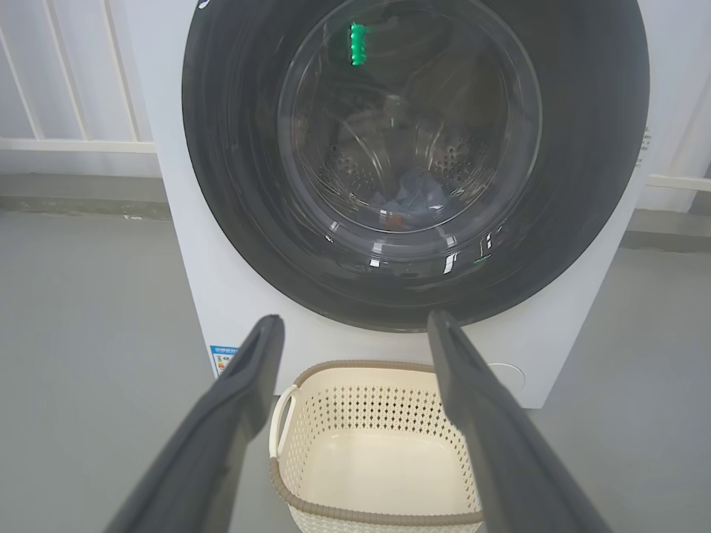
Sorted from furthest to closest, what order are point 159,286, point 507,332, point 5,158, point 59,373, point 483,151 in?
point 5,158, point 159,286, point 59,373, point 507,332, point 483,151

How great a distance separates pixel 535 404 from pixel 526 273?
11.96 inches

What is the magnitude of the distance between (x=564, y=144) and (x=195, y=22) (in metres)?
0.38

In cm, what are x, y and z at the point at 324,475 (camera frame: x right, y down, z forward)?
(-4.4, 30.6, 52.8)

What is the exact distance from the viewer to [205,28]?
0.33 m

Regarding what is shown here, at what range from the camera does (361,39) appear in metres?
0.36

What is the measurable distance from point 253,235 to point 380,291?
0.17 m

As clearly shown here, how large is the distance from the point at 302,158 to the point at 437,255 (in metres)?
0.21

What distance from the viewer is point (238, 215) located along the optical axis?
0.42 metres

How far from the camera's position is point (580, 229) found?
0.38 meters

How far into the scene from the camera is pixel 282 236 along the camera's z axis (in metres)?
0.44

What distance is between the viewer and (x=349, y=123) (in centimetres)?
42.0

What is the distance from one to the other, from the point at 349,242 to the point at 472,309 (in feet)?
0.58

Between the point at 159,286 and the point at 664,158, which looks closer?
the point at 159,286

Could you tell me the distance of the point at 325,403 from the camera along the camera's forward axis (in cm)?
55.4

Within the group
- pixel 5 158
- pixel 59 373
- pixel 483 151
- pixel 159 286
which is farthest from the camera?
pixel 5 158

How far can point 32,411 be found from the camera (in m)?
0.60

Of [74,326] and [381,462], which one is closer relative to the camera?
[381,462]

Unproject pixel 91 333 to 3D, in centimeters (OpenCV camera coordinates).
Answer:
(-54.9, 14.0, 75.5)

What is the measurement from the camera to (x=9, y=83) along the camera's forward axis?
3.195 ft

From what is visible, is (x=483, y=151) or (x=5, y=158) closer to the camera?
(x=483, y=151)

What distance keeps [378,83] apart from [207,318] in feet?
1.32

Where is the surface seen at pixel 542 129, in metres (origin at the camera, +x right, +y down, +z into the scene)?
(0.193, -0.142, 0.361)
